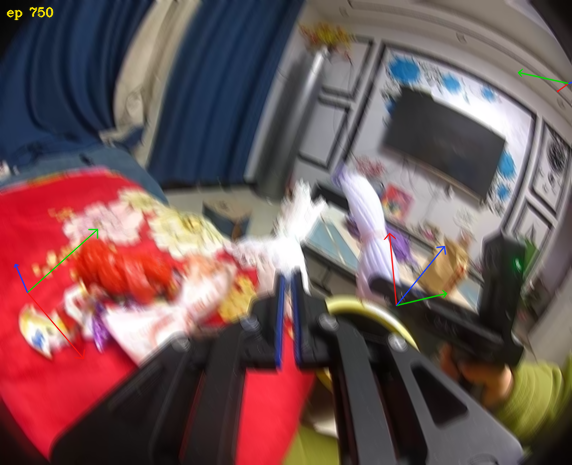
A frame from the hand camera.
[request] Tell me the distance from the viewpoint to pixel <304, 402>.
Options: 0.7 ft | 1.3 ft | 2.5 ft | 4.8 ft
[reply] 0.7 ft
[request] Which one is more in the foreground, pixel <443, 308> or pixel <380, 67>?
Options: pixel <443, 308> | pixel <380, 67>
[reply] pixel <443, 308>
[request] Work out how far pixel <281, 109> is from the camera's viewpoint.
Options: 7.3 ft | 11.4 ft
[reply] 7.3 ft
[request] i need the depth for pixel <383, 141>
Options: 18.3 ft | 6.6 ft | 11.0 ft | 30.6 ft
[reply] 6.6 ft
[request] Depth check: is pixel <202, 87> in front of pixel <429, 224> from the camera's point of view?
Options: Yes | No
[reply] Yes
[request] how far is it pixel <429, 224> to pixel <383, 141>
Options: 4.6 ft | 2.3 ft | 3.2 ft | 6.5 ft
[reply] 3.2 ft
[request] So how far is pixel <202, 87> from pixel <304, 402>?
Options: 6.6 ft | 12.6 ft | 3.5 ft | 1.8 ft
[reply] 6.6 ft
